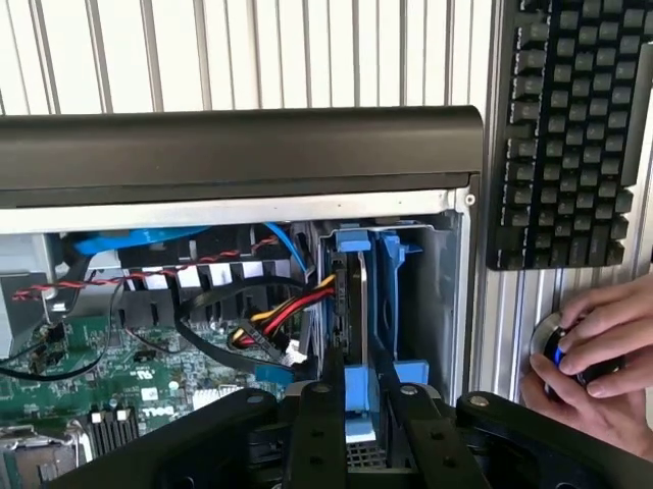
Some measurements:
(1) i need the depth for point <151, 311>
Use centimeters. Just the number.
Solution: 26.0
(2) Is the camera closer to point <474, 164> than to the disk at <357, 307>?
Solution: yes
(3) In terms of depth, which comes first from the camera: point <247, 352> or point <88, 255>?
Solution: point <247, 352>
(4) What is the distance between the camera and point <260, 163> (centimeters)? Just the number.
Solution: 17.3
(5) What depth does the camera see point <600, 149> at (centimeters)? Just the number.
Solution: 33.4
